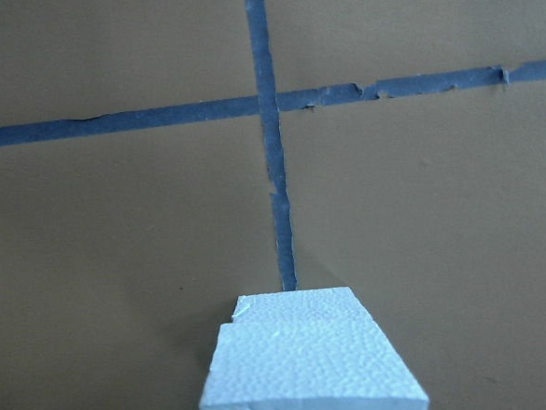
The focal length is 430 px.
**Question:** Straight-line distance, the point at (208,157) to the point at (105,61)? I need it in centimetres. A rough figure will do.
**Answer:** 7 cm

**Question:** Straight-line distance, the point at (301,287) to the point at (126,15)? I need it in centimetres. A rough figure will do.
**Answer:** 17 cm

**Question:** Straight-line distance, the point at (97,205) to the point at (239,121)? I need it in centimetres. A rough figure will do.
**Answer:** 9 cm

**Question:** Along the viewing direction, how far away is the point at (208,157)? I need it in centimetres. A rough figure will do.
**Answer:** 23 cm

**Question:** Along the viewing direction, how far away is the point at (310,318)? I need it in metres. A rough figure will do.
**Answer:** 0.18 m

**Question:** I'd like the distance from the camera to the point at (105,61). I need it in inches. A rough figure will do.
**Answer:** 9 in

